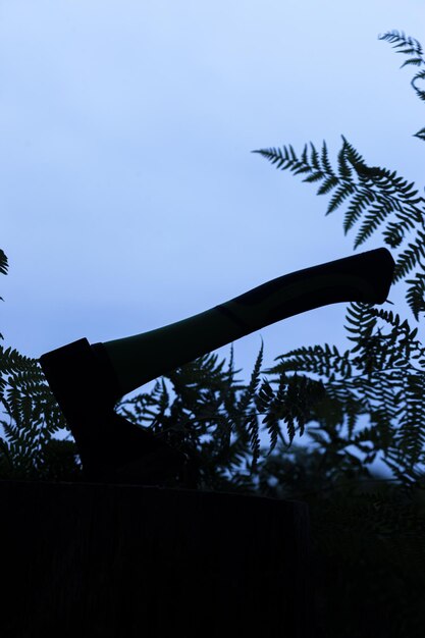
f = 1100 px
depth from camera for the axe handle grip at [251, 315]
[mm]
1081 mm
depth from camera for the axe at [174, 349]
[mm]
1070 mm
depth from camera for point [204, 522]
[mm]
952 mm
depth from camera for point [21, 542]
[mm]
915 mm
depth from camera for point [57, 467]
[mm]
1287 mm
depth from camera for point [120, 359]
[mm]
1059 mm
